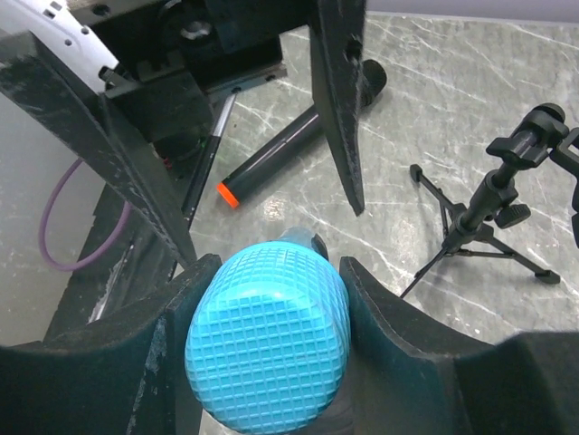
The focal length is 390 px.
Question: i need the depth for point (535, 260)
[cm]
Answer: 39.1

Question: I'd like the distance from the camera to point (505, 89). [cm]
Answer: 47.2

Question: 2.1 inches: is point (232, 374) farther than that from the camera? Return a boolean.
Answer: True

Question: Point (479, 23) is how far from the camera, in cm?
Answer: 51.6

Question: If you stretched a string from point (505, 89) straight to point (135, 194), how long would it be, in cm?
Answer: 46.8

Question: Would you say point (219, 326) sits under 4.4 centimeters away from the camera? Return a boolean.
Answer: False

